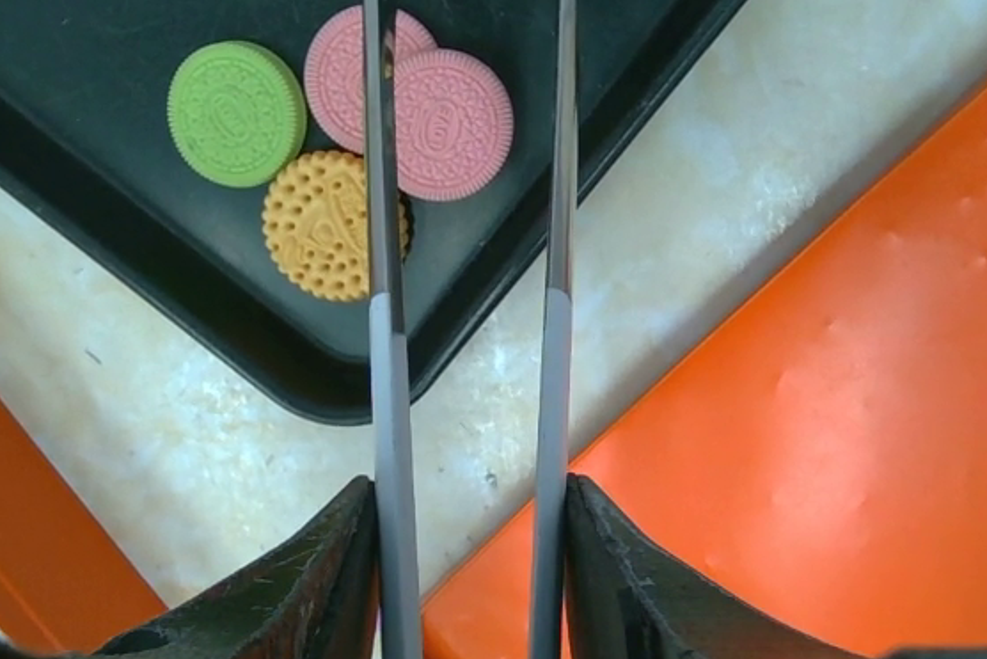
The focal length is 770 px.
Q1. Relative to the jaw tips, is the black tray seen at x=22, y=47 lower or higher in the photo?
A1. higher

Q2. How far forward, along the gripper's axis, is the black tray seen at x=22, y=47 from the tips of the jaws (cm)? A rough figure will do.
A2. 17 cm

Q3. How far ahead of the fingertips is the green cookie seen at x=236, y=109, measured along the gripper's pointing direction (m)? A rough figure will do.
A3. 0.15 m

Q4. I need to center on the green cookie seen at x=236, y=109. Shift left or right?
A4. left

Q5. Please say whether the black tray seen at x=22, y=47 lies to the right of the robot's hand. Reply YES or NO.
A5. NO

